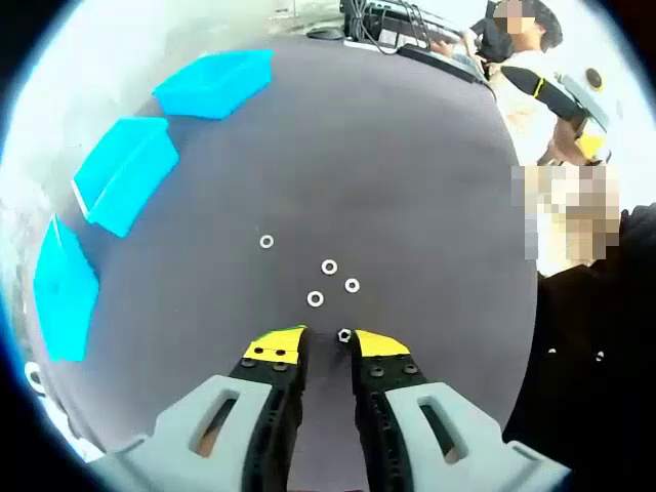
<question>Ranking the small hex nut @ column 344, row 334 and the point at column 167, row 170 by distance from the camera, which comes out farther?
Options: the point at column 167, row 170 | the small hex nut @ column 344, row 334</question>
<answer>the point at column 167, row 170</answer>
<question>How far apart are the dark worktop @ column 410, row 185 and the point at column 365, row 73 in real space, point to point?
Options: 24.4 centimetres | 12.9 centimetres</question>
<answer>24.4 centimetres</answer>
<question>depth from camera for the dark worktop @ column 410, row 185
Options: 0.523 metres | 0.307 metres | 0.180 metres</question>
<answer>0.180 metres</answer>
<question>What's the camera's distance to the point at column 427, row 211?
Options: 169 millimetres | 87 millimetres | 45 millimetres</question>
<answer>169 millimetres</answer>
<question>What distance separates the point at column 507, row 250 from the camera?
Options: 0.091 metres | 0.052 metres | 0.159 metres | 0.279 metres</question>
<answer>0.159 metres</answer>
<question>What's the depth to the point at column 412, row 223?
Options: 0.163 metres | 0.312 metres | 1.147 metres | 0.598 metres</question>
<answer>0.163 metres</answer>
